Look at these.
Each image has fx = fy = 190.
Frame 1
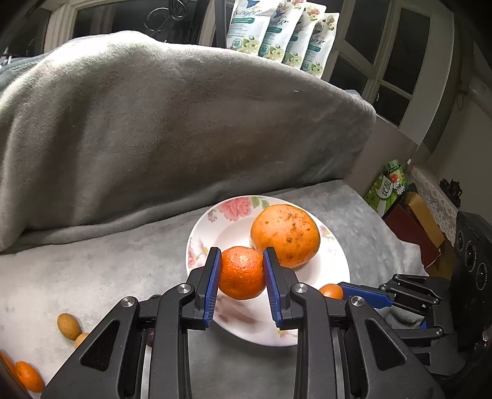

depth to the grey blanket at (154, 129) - 14.2 centimetres
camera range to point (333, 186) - 36.6 centimetres
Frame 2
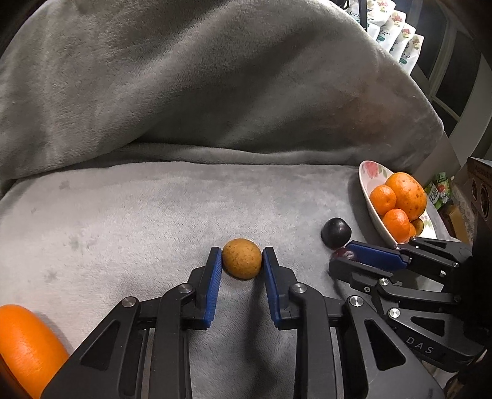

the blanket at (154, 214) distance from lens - 13.2 centimetres
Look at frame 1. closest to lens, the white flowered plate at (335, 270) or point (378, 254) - the white flowered plate at (335, 270)
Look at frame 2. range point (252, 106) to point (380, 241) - 20.5 centimetres
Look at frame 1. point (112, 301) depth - 13.2 centimetres
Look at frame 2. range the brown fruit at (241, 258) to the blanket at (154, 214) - 7.4 centimetres
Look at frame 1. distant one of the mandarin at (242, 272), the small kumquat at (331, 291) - the small kumquat
